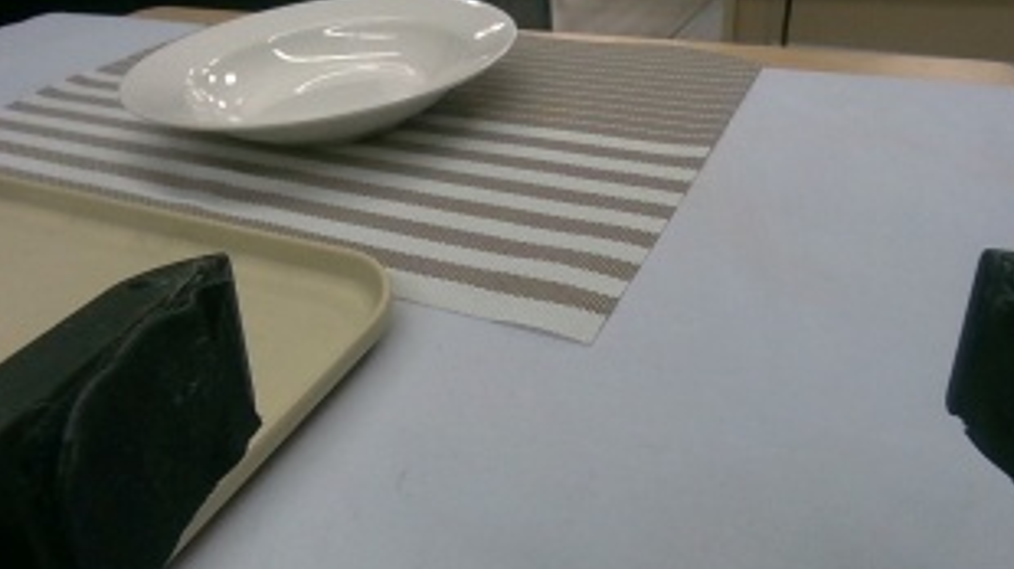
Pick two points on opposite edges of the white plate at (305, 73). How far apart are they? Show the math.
True size ≈ 19.8 cm
Edges: (126, 104), (513, 40)
Apparent size = √((513 − 126)² + (104 − 40)²) = 392 px
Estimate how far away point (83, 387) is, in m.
0.060
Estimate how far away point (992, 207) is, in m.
0.282
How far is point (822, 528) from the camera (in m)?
0.172
